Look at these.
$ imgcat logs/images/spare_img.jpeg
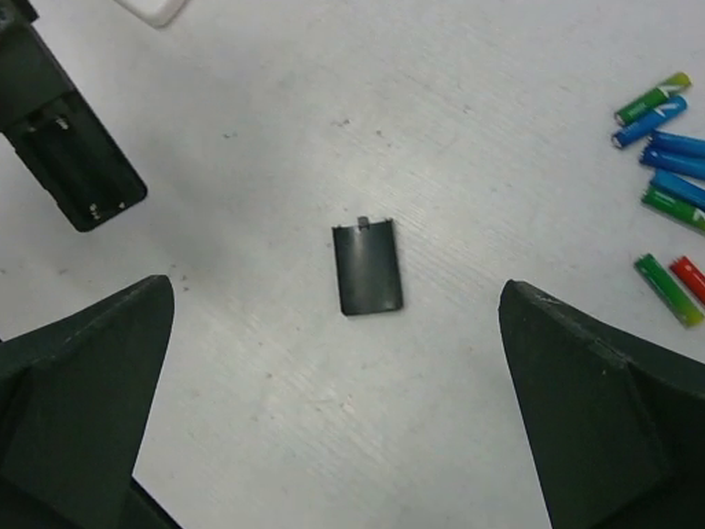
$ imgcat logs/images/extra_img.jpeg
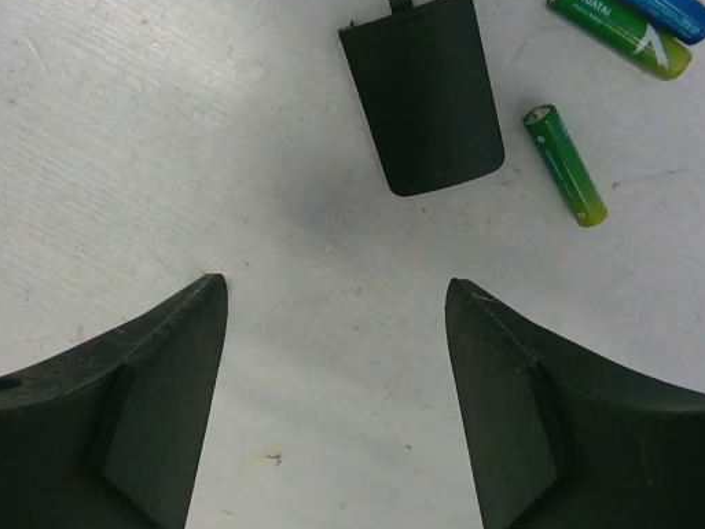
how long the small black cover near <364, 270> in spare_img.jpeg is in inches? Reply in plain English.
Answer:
Looks like 2.4 inches.
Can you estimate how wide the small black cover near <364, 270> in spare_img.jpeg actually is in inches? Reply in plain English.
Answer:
Something like 1.5 inches.
